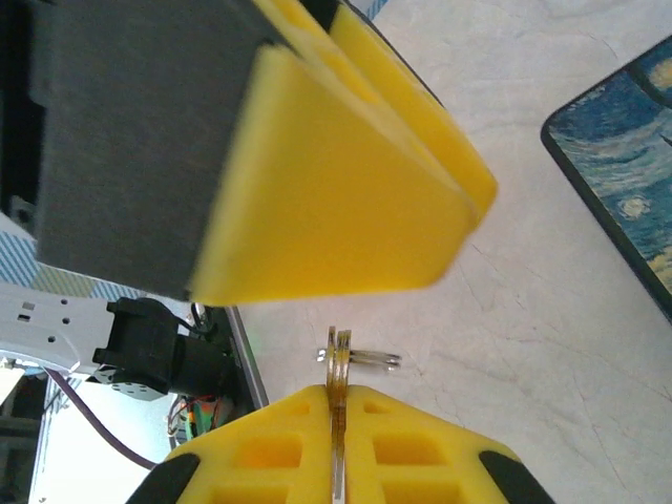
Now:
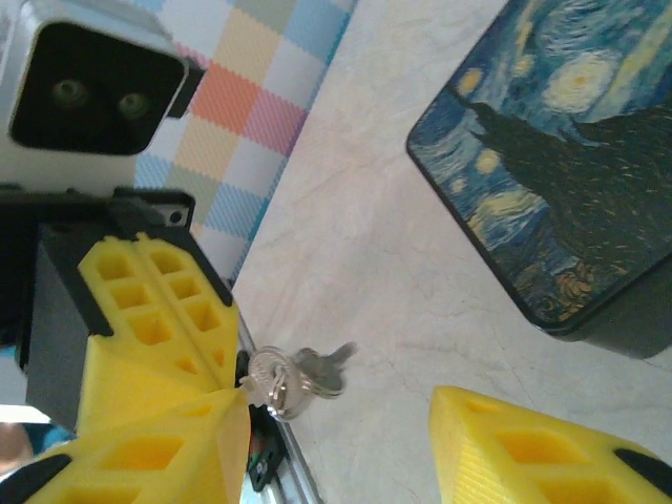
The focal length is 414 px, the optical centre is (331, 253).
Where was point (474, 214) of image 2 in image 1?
[660, 254]
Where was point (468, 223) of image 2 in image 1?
[649, 262]
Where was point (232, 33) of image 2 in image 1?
out of view
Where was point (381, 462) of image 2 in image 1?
hidden
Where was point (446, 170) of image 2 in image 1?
[614, 182]
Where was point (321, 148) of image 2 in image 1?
hidden
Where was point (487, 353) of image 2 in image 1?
[560, 398]
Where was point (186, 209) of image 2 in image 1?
moved
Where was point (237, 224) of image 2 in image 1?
hidden
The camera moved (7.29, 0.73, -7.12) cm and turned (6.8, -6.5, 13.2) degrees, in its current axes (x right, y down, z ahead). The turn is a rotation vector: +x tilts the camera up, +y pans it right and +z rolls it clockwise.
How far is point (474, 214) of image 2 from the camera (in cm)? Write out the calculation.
In image 1: (660, 254)
Lens distortion: small
Without the rotation = (660, 254) rotated by (-6.8, 6.5, -13.2) degrees = (739, 217)
Parallax in x = 739 − 474 = 265 px
Pixels from centre = 739 − 331 = 408 px
Depth = (focal length × move right − pixels from centre × move ahead) / parallax = (414 × 7.29 − 408 × (-7.12)) / 265 = (3018.06 − (-2904.96)) / 265 = 5923.02 / 265 = 22.4 cm
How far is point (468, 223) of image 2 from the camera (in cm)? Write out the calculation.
In image 1: (649, 262)
Lens distortion: small
Without the rotation = (649, 262) rotated by (-6.8, 6.5, -13.2) degrees = (729, 228)
Parallax in x = 729 − 468 = 261 px
Pixels from centre = 729 − 331 = 398 px
Depth = (focal length × move right − pixels from centre × move ahead) / parallax = (414 × 7.29 − 398 × (-7.12)) / 261 = (3018.06 − (-2833.76)) / 261 = 5851.82 / 261 = 22.4 cm
